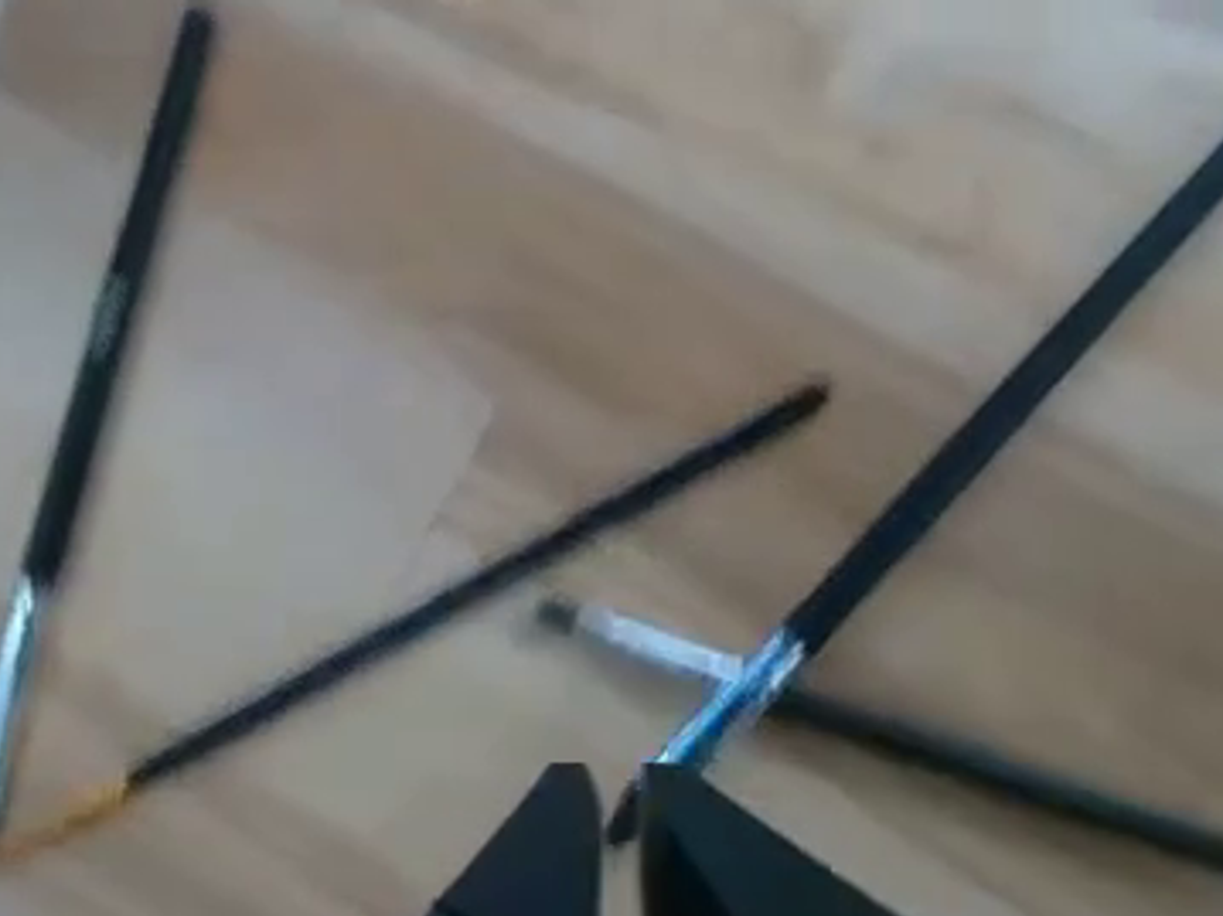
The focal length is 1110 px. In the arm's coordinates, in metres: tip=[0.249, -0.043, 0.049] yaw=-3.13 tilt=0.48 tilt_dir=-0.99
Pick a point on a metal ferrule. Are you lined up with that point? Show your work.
Metal ferrule: pixel (727, 692)
Going straight down, the gripper lands at: (701, 751)
Gap right in the image ≈ 0.004 m
Gap up in the image ≈ 0.009 m
Image right, in the arm's axes = (cos(yaw), sin(yaw)) = (cos(-3.13), sin(-3.13)) = (-1.000, -0.012)
Image up, in the arm's axes = (-sin(yaw), cos(yaw)) = (0.012, -1.000)
Move = gap right × image right + gap up × image up = 0.004 × (-1.000, -0.012) + 0.009 × (0.012, -1.000) = (-0.004, -0.009) m
Goal = tip + move = (0.249, -0.043) + (-0.004, -0.009) = (0.245, -0.052) m
Length of the move = √((-0.004)² + (-0.009)²) = 0.010 m
Lined up (within 0.02 m)? 0.010 < 0.02, so yes
